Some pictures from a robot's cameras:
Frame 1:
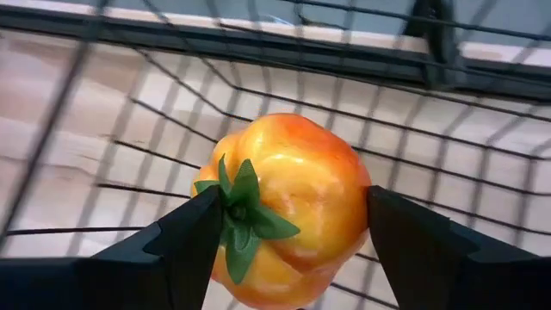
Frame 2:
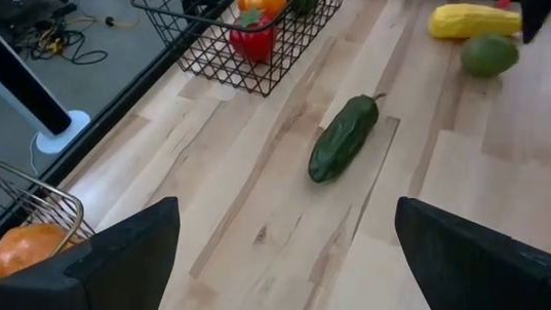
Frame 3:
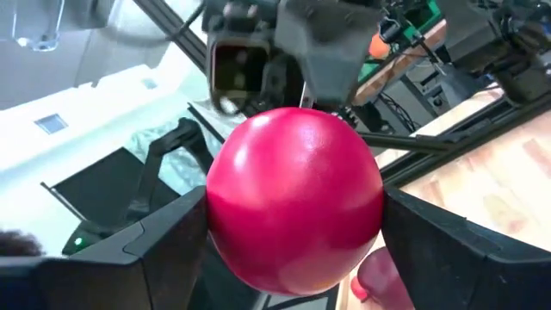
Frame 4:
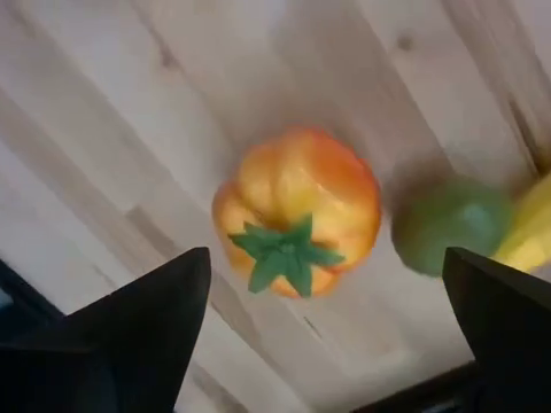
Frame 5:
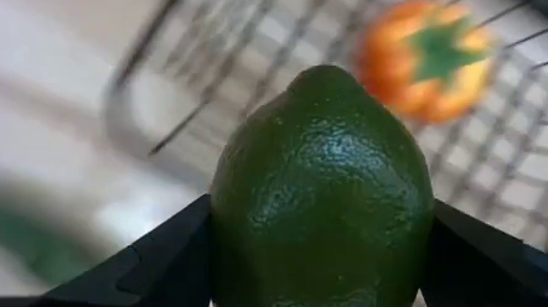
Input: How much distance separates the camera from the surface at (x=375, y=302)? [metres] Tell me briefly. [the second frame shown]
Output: Its depth is about 0.291 metres.
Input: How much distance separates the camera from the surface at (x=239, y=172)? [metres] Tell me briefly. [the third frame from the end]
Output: Depth: 0.091 metres.
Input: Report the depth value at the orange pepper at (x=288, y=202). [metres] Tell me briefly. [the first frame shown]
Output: Close to 0.094 metres.
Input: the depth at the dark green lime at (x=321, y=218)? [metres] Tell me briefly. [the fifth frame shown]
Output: Maybe 0.082 metres.
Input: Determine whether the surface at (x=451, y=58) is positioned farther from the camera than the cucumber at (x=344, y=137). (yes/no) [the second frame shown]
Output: yes
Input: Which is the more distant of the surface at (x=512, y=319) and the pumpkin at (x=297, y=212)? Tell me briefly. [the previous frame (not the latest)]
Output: That's the pumpkin at (x=297, y=212).
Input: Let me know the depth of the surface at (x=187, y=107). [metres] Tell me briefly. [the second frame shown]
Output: The surface at (x=187, y=107) sits about 0.471 metres away.
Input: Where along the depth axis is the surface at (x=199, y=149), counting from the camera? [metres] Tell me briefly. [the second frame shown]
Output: It's about 0.422 metres away.
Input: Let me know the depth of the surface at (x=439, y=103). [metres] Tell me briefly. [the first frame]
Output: Approximately 0.209 metres.
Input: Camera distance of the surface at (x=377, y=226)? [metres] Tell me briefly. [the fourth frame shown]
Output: Depth: 0.167 metres.
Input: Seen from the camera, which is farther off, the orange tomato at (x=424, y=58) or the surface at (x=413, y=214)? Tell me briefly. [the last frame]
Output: Looks like the orange tomato at (x=424, y=58).
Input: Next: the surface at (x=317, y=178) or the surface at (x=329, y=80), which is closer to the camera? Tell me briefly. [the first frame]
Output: The surface at (x=317, y=178) is nearer.
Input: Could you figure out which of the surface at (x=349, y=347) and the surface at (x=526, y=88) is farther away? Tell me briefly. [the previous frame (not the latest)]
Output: Looks like the surface at (x=349, y=347).
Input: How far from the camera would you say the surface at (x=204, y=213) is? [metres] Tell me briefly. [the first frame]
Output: I'd say 0.081 metres.
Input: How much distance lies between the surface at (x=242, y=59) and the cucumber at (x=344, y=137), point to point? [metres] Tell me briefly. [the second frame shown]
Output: Straight line: 0.238 metres.
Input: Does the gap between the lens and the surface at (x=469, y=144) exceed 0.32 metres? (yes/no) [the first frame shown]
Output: no
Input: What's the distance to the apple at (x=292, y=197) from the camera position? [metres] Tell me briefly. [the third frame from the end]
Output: Around 0.086 metres.
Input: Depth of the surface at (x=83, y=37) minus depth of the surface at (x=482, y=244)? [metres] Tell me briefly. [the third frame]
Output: Around 2.605 metres, I think.
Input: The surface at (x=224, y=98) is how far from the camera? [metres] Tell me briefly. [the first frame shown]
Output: Looks like 0.246 metres.
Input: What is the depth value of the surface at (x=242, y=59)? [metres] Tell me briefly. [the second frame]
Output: It's roughly 0.516 metres from the lens.
